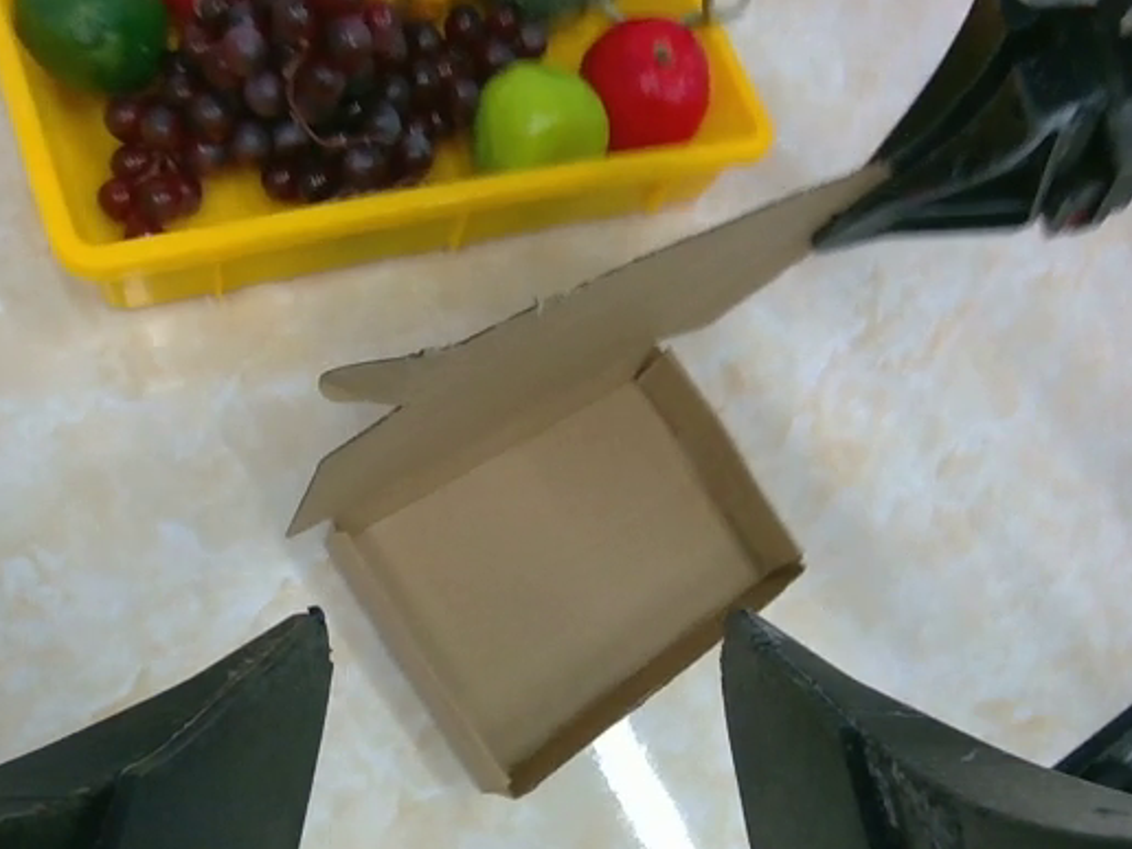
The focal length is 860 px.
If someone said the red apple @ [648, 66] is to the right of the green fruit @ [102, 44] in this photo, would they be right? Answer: Yes
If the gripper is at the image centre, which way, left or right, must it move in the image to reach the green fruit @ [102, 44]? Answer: Left
